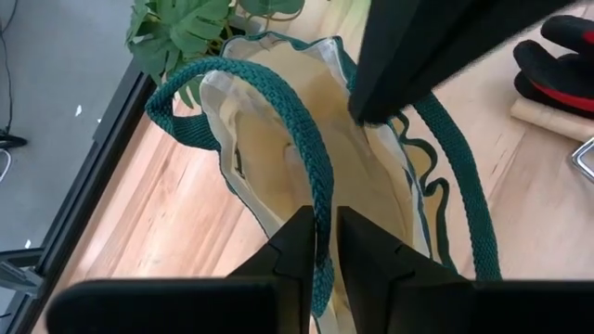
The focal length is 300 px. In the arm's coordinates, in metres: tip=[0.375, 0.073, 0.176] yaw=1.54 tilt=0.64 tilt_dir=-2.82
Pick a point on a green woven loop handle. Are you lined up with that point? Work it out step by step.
Green woven loop handle: pixel (319, 206)
Spot straight below the gripper: (327, 221)
Gap right in the picture ≈ 0.000 m
Gap up in the picture ≈ 0.004 m
Picture right, in the arm's axes = (cos(yaw), sin(yaw)) = (cos(1.54), sin(1.54)) = (0.031, 1.000)
Picture up, in the arm's axes = (-sin(yaw), cos(yaw)) = (-1.000, 0.031)
Move = gap right × picture right + gap up × picture up = 0.000 × (0.031, 1.000) + 0.004 × (-1.000, 0.031) = (-0.004, 0.000) m
Goal = tip + move = (0.375, 0.073) + (-0.004, 0.000) = (0.371, 0.073) m
Length of the move = √((-0.004)² + 0.000²) = 0.004 m
Lined up (within 0.02 m)? 0.004 < 0.02, so yes
